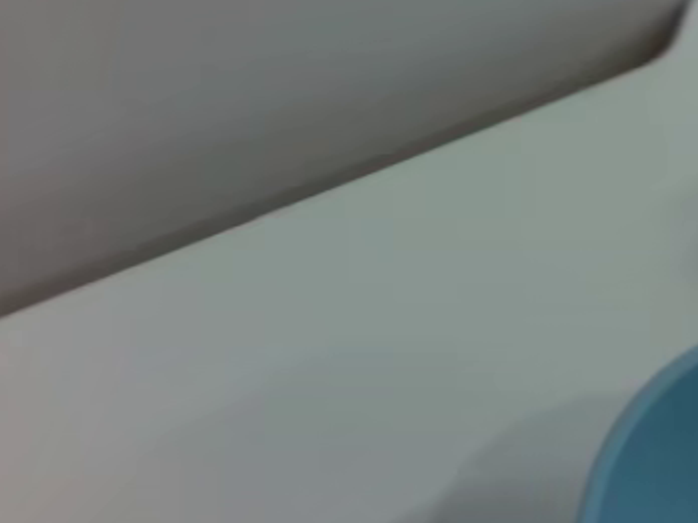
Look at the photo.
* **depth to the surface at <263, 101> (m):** 0.34
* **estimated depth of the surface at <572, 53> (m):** 0.41
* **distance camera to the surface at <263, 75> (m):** 0.33
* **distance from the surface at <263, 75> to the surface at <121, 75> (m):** 0.04
